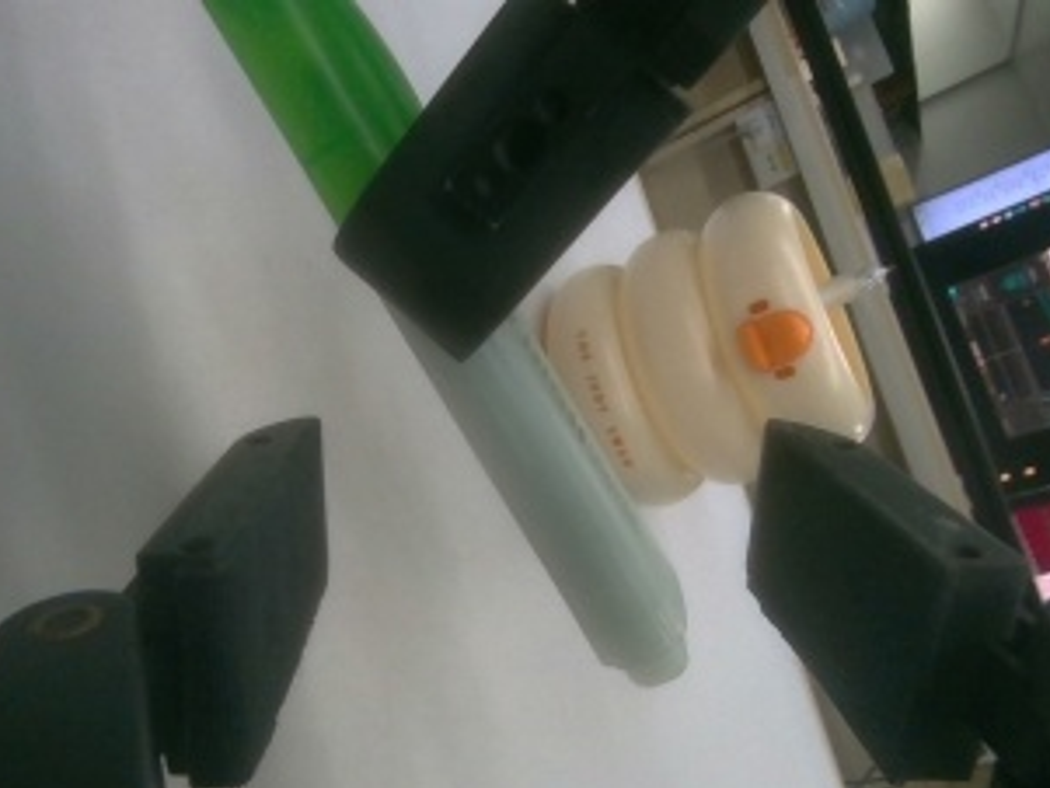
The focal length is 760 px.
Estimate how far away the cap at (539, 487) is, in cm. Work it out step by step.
Actual size ≈ 1.6 cm
Edge pixels: (506, 508), (599, 452)
Size in pixels = √((599 − 506)² + (508 − 452)²) = 109 px
Distance from the camera = focal length × actual size / size in pixels = 760 × 1.6 / 109 = 11.2 cm
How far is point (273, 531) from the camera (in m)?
0.077
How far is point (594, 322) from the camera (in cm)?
27.6
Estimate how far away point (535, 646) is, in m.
0.227
